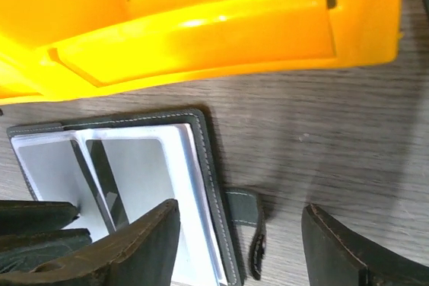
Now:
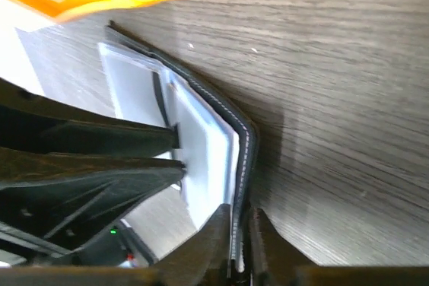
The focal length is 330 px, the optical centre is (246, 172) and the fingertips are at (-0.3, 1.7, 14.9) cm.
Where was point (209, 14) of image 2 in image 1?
[118, 102]
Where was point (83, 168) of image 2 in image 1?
out of view
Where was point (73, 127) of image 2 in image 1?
out of view
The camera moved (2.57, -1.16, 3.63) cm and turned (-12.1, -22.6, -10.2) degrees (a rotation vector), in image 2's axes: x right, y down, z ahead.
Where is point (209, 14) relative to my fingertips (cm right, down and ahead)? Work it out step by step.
Same point in image 1: (118, 102)
Lens distortion: small
Corrected for the turn = (118, 102) rotated by (12.1, 22.6, 10.2) degrees = (270, 21)
Disparity in x = 270 − 209 = 61 px
Pixels from centre = 270 − 246 = 24 px
Depth = (focal length × move right − pixels from centre × move ahead) ÷ disparity = (330 × 2.57 − 24 × 3.63) ÷ 61 = (848.1 − 87.12) ÷ 61 = 760.98 ÷ 61 = 12.5 cm
Right of the camera = (x − centre x) × depth ÷ focal length = (209 − 246) × 12.5 ÷ 330 = -1.4 cm
Down from the camera = (y − centre y) × depth ÷ focal length = (14 − 172) × 12.5 ÷ 330 = -6.0 cm
Offset = (right, down, depth) − fingertips = (-1.4, -6.0, 12.5) − (-0.3, 1.7, 14.9) = (-1.1, -7.7, -2.4) cm
Between the fingers? no
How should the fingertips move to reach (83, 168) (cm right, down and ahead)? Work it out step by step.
Same point in image 1: out of view, so can't triangulate
Estimated depth ≈ 15.8 cm
Right of the camera = (x − centre x) × depth ÷ focal length = (83 − 246) × 15.8 ÷ 330 = -7.8 cm
Down from the camera = (y − centre y) × depth ÷ focal length = (168 − 172) × 15.8 ÷ 330 = -0.2 cm
Offset = (right, down, depth) − fingertips = (-7.8, -0.2, 15.8) − (-0.3, 1.7, 14.9) = (-7.5, -1.9, 0.9) cm
Between the fingers? no
